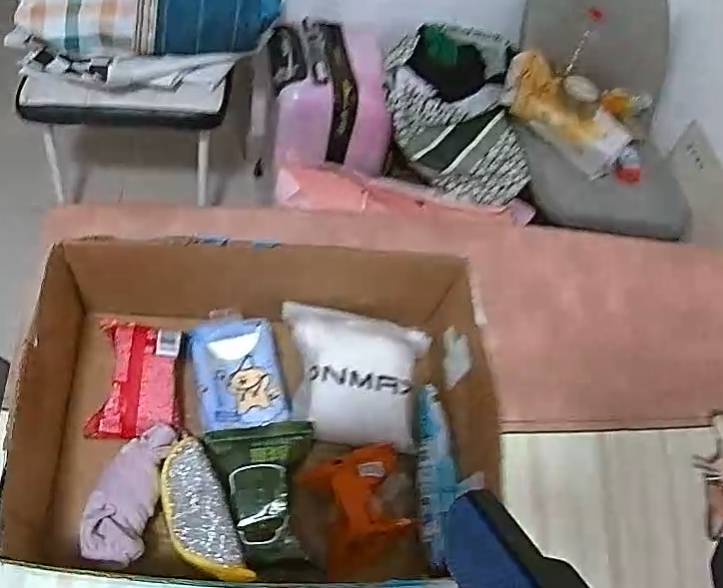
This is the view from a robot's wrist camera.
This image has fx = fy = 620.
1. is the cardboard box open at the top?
Yes, it's open.
2. What distance separates the lilac cloth seen at [121, 504] from the camera?
It's roughly 372 mm from the lens.
3. Is the gap between the camera and the blue tissue pack seen at [241, 384] smaller than 1000 mm? Reply YES or NO.
YES
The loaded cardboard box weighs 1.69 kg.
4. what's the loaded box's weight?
The loaded box weighs 1.69 kg.
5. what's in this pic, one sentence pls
An open cardboard box holding assorted colourful packets, a rolled cloth and a glittery pouch, with chairs and bags in the background.
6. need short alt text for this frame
Cardboard box of mixed soft packets and pouches seen from above, with bags and chairs behind it.
